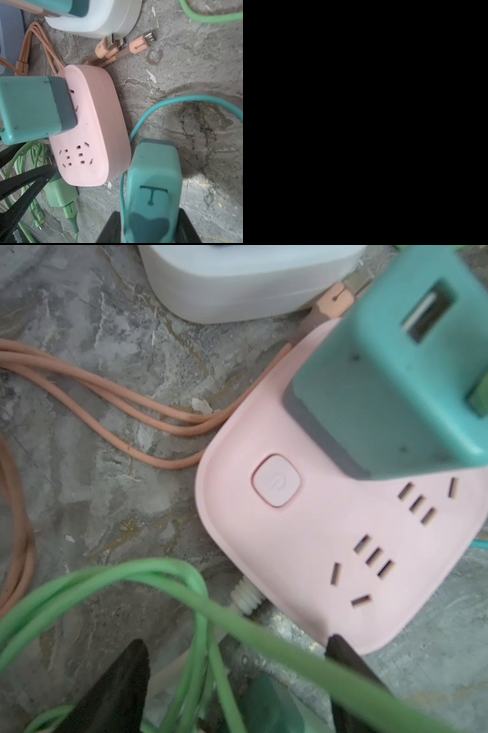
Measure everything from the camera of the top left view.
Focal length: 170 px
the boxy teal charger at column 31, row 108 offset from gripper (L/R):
7.4 cm to the left.
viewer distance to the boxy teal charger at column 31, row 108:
11.2 cm.
